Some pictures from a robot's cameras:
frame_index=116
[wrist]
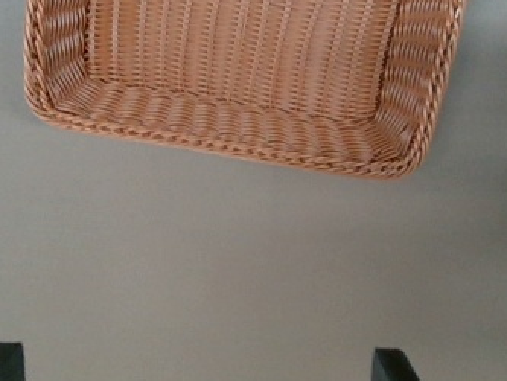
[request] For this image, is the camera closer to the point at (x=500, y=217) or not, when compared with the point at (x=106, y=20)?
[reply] No
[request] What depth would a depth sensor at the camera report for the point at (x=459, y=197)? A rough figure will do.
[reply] 59 cm
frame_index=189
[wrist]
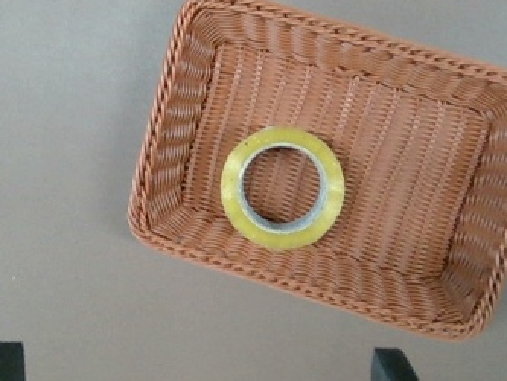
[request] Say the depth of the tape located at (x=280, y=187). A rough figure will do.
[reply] 60 cm
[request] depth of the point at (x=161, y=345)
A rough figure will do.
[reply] 63 cm
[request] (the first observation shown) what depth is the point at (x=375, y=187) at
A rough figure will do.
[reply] 58 cm
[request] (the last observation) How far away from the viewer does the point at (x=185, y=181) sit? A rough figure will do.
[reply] 60 cm
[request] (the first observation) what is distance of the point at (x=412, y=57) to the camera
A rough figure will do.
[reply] 51 cm
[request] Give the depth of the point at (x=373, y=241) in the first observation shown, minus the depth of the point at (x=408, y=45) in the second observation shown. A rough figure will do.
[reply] 9 cm
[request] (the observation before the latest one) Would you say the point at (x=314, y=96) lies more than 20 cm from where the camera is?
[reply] Yes
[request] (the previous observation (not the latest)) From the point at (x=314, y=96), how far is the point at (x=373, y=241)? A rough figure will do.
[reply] 16 cm
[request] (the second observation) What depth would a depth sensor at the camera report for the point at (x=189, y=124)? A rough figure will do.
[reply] 58 cm
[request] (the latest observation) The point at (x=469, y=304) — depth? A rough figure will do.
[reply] 54 cm
